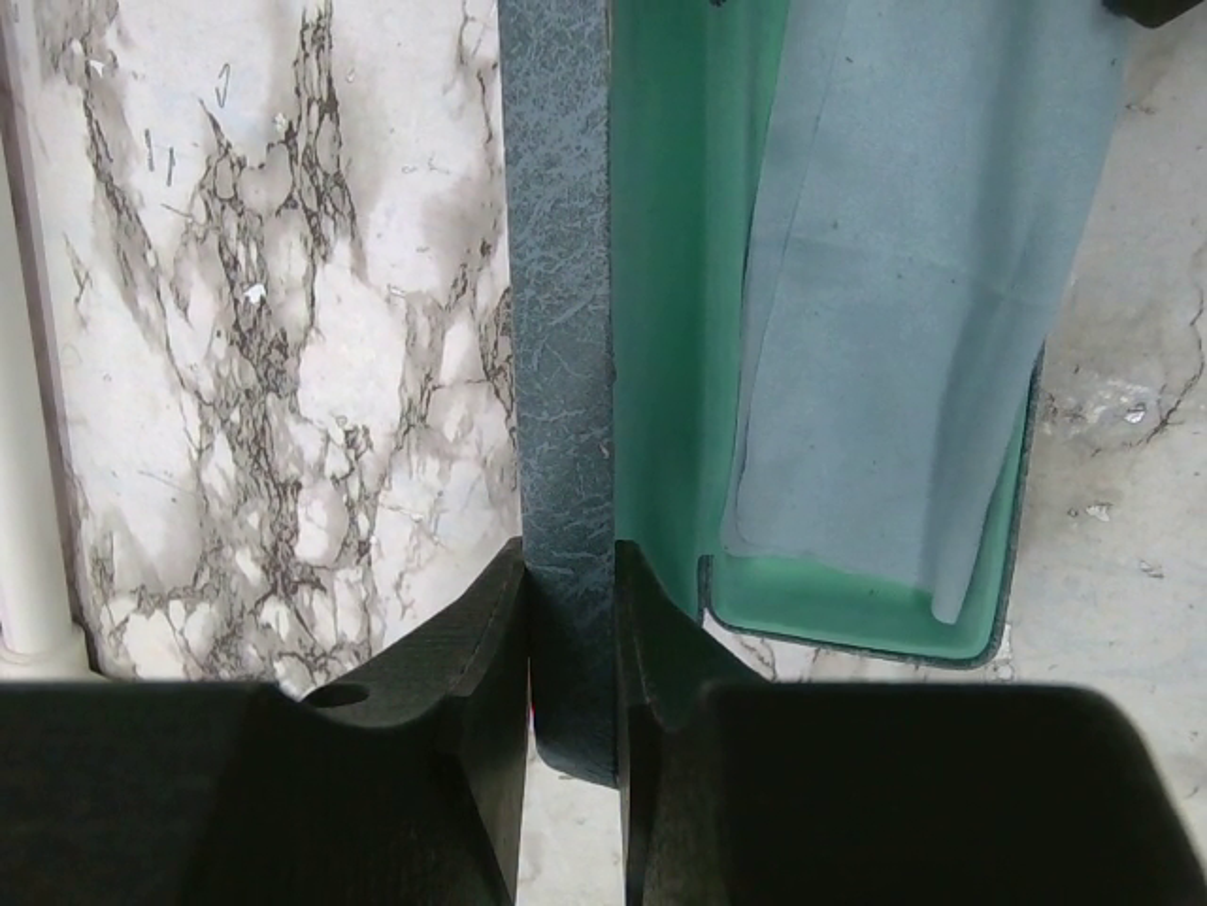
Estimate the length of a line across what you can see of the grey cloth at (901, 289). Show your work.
Actual size: about 6.5 cm
Edge pixels: (747, 262), (1053, 317)
Size in pixels = sqrt((1053 - 747)^2 + (317 - 262)^2) = 311 px
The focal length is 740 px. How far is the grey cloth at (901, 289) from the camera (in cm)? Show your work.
Distance from the camera = focal length * actual size / size in pixels = 740 * 6.5 / 311 = 15.5 cm
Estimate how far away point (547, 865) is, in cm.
28.7
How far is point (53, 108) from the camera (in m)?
0.25
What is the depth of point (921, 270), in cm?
15.5
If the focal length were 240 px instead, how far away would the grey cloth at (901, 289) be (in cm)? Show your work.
Distance from the camera = focal length * actual size / size in pixels = 240 * 6.5 / 311 = 5.0 cm
